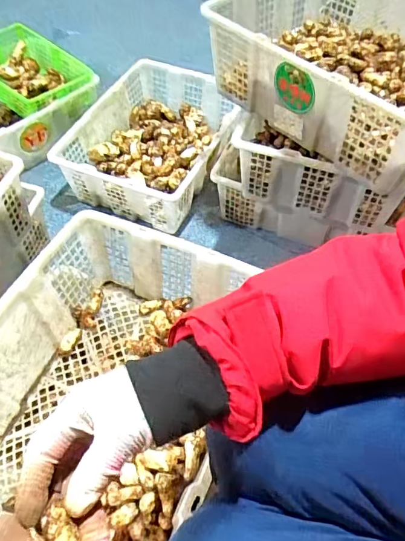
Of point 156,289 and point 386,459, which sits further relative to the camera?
point 156,289

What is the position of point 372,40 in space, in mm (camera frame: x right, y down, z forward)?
(323, -436, 822)

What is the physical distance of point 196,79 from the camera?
1205mm

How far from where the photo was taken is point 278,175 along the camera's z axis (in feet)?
2.74

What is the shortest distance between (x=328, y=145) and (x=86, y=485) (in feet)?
2.17

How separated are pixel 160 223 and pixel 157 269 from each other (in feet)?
1.26

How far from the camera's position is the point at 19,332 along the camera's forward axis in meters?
0.64

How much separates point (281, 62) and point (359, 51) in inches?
8.61

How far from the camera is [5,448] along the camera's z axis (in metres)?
0.64

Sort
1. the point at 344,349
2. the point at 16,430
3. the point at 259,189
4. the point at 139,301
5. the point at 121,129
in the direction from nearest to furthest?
the point at 344,349 → the point at 16,430 → the point at 139,301 → the point at 259,189 → the point at 121,129

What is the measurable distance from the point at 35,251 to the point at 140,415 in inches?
32.30

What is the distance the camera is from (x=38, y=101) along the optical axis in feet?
3.67

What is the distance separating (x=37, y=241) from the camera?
39.85 inches

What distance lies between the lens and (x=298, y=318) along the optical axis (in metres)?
0.32

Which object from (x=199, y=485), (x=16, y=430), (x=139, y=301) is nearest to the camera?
(x=199, y=485)

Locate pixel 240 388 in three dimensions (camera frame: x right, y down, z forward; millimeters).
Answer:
(26, 81, 296)

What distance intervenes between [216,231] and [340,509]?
2.560ft

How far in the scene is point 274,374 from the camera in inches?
12.60

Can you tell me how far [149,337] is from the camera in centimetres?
71.2

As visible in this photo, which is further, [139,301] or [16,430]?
[139,301]

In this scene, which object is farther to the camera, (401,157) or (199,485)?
(401,157)

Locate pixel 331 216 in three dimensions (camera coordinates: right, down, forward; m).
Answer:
(0.262, -0.110, 0.877)

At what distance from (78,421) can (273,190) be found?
2.227ft
